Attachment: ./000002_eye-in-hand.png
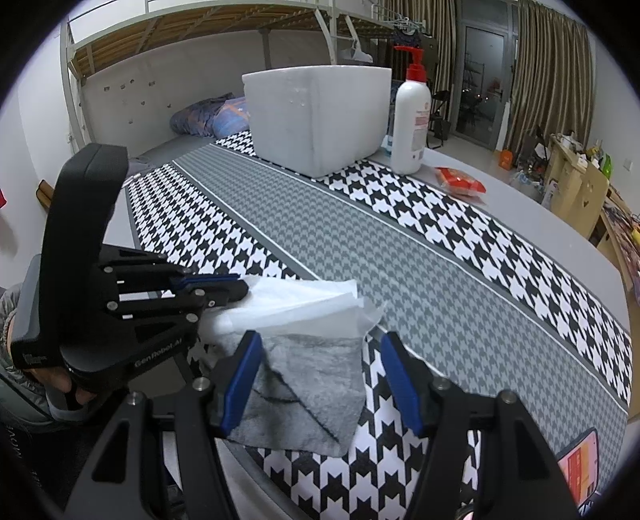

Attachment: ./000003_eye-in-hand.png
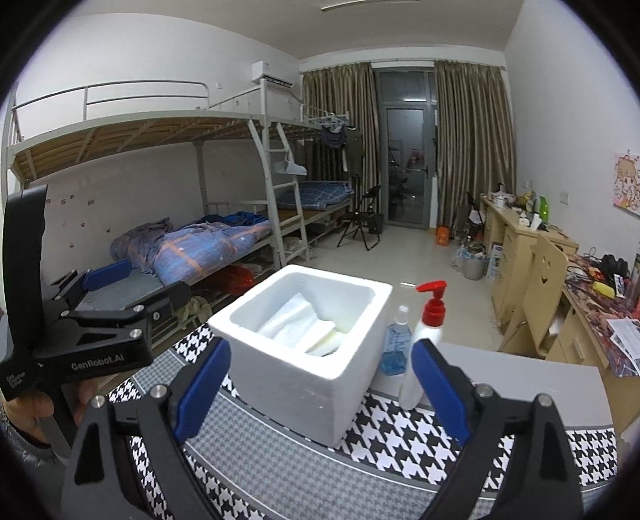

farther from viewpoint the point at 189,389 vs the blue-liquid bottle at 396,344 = blue-liquid bottle at 396,344
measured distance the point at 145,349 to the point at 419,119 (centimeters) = 401
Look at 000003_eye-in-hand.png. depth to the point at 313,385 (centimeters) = 21
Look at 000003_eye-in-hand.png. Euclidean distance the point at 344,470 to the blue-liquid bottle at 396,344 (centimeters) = 20
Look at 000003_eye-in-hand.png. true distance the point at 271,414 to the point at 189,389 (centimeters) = 28
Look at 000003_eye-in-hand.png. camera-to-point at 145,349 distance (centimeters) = 9
